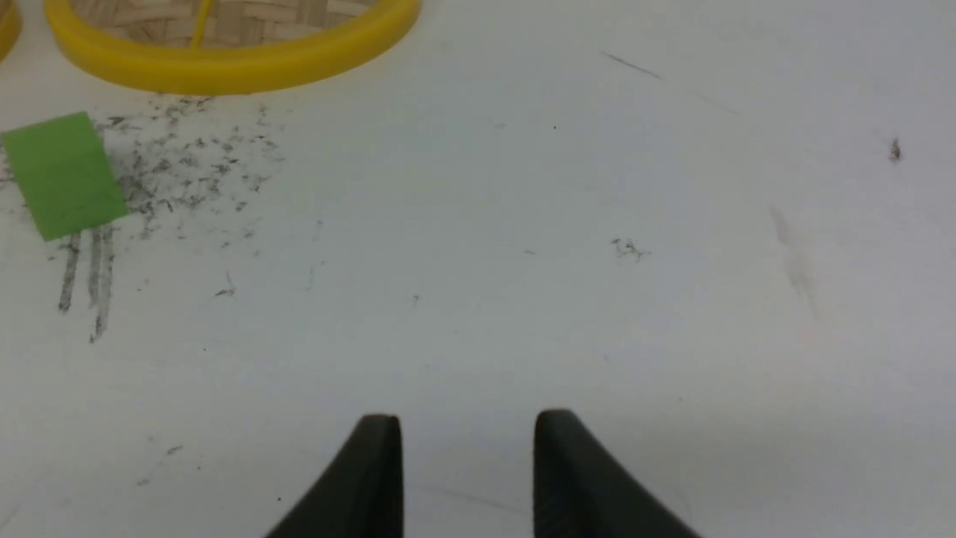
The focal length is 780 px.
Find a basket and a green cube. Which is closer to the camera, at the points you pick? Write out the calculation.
Basket: at (182, 18), depth ≈ 42.9 cm
Green cube: at (67, 184), depth ≈ 32.1 cm
Depths: 32.1 < 42.9
Closer: green cube
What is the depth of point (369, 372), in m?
0.280
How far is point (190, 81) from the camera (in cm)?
41.1
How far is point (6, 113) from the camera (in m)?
0.403
